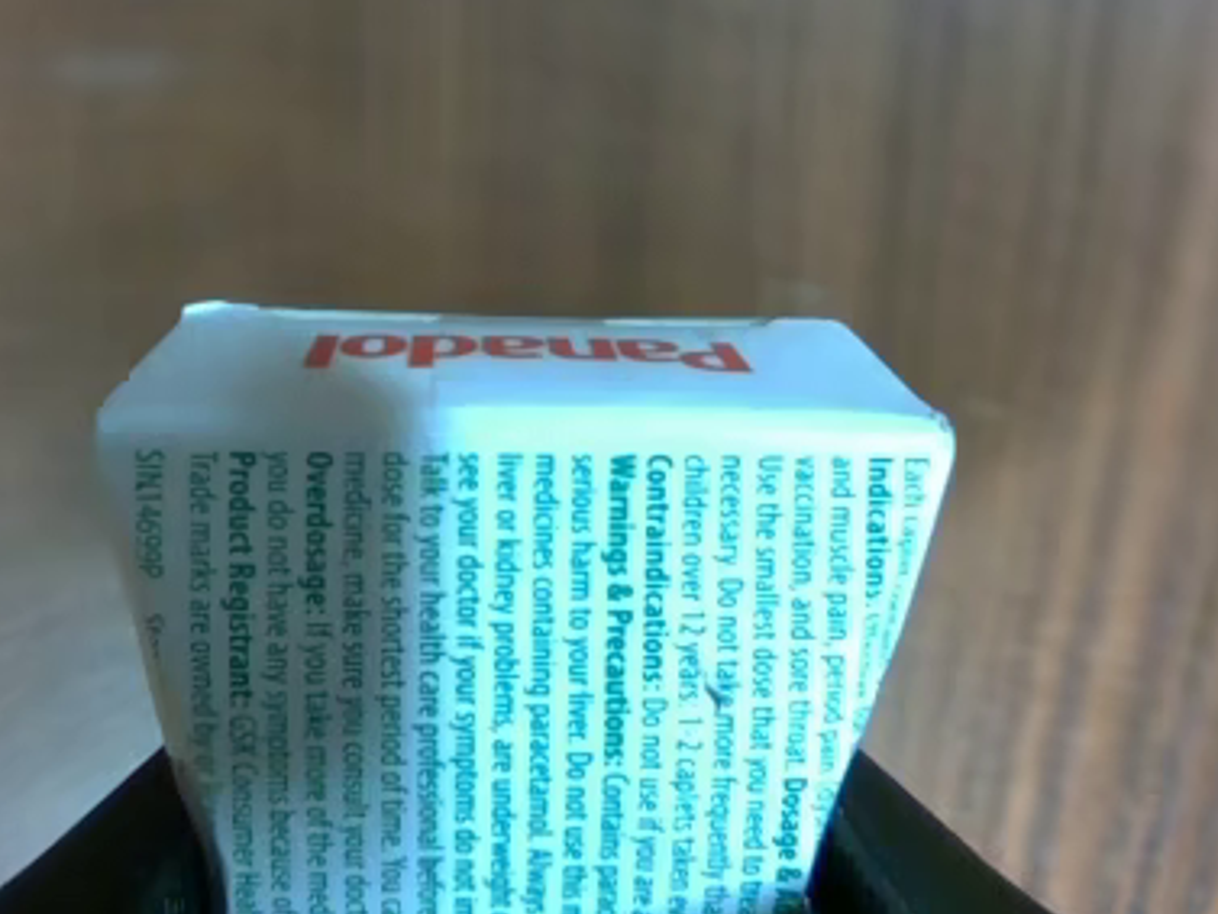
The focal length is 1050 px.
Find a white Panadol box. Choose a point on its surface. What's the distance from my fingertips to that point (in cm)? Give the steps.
Where the fingertips would meet: pixel (531, 723), depth ≈ 9.5 cm
White Panadol box: pixel (525, 540), depth ≈ 6.1 cm
Forward = object depth − fingertip depth = 6.1 − 9.5 = -3.4 cm
Right of the fingertips ≈ 0.0 cm
Down from the fingertips ≈ -2.3 cm
Distance = √(forward² + right² + down²) = √((-3.4)² + 0.0² + (-2.3)²) = 4.1 cm
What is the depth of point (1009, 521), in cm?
10.4
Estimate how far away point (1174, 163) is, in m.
0.094
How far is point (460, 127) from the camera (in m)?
0.092
